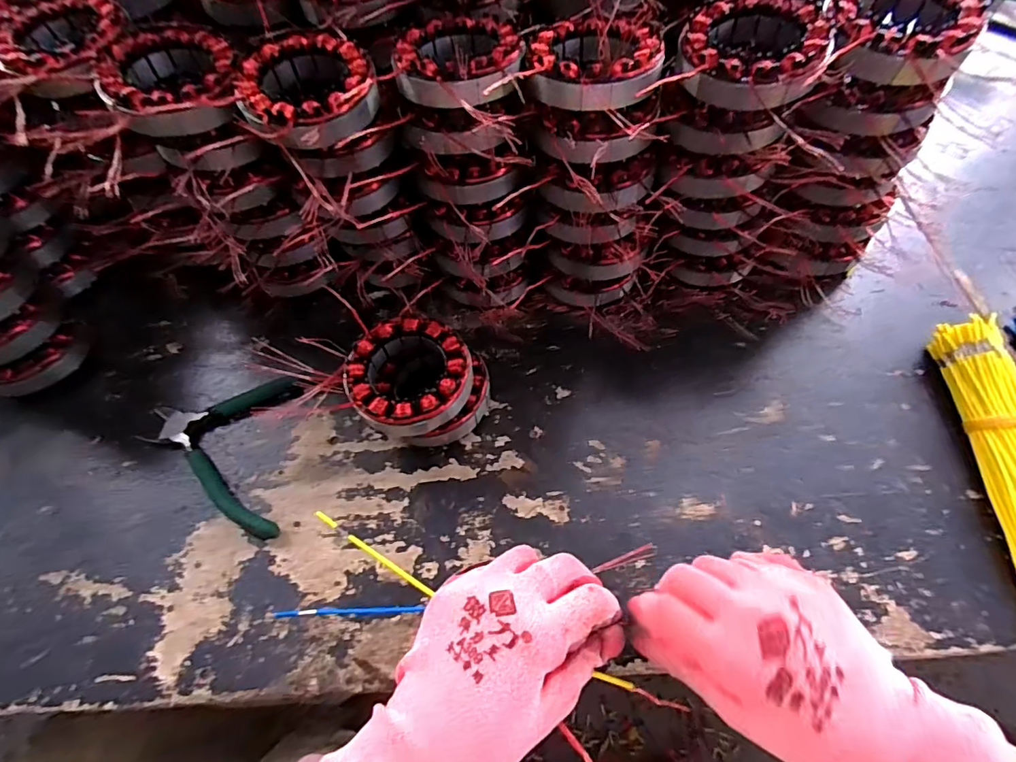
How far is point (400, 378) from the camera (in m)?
0.34
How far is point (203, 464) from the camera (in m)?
0.36
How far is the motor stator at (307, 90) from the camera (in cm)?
31.7
